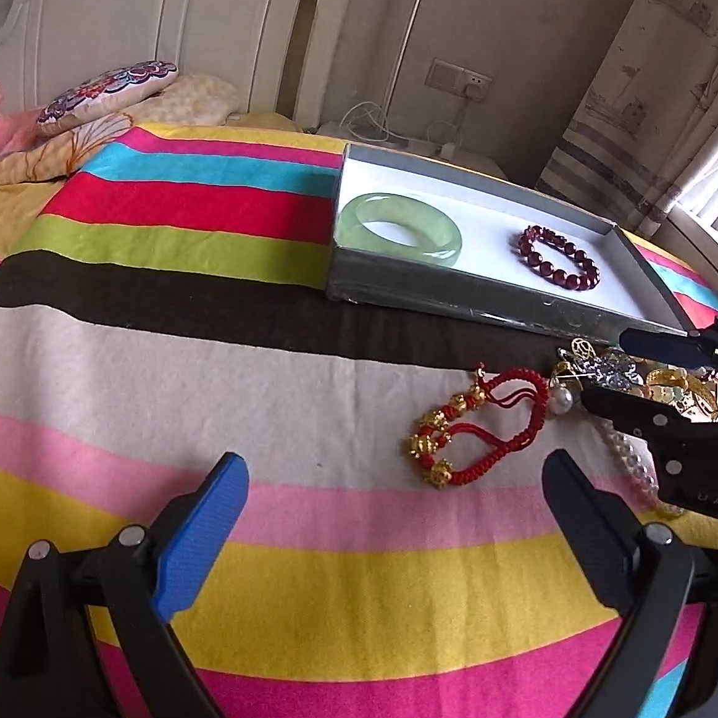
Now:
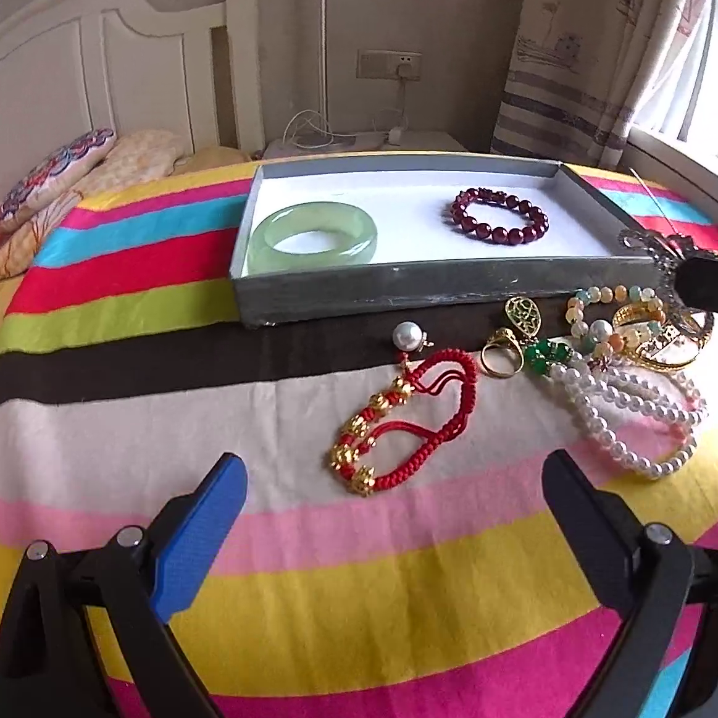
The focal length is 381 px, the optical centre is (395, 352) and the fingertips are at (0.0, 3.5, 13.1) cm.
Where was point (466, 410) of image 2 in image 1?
[536, 426]
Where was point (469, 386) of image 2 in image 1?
[541, 406]
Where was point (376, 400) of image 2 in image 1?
[457, 400]
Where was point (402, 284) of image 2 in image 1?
[481, 298]
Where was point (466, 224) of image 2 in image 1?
[532, 258]
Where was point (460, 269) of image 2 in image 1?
[529, 298]
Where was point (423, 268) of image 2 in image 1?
[500, 288]
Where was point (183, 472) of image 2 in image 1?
[246, 432]
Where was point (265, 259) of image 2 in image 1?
[357, 237]
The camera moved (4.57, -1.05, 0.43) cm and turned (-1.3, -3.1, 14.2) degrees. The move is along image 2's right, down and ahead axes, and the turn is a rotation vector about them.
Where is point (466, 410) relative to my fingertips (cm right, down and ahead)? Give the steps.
In image 1: (536, 426)
Lens distortion: too large to triangulate
Depth ≈ 14.3 cm
Right of the camera = (x − centre x) × depth / focal length = (466 − 395) × 14.3 / 381 = 2.7 cm
Down from the camera = (y − centre y) × depth / focal length = (410 − 352) × 14.3 / 381 = 2.2 cm
From the fingertips = (right, down, depth) − fingertips = (2.7, 2.2, 14.3) − (0.0, 3.5, 13.1) = (2.7, -1.3, 1.2) cm
Between the fingers? no
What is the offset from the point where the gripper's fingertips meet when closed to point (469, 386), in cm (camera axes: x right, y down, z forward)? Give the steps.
In image 1: (541, 406)
Lens distortion: too large to triangulate
Depth ≈ 14.7 cm
Right of the camera = (x − centre x) × depth / focal length = (469 − 395) × 14.7 / 381 = 2.9 cm
Down from the camera = (y − centre y) × depth / focal length = (386 − 352) × 14.7 / 381 = 1.3 cm
From the fingertips = (right, down, depth) − fingertips = (2.9, 1.3, 14.7) − (0.0, 3.5, 13.1) = (2.9, -2.2, 1.6) cm
Between the fingers? no
